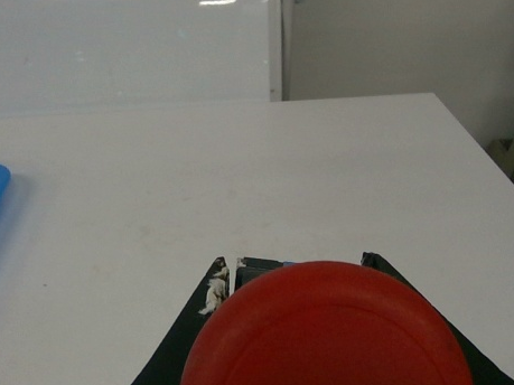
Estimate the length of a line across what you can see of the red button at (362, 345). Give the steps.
Actual size ≈ 4.0 cm
Opposite edges: (193, 345), (459, 345)
Size in the image = 459 - 193 = 266 px
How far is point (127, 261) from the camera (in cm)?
45.2
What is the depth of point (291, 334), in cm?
6.4
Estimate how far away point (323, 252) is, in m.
0.466
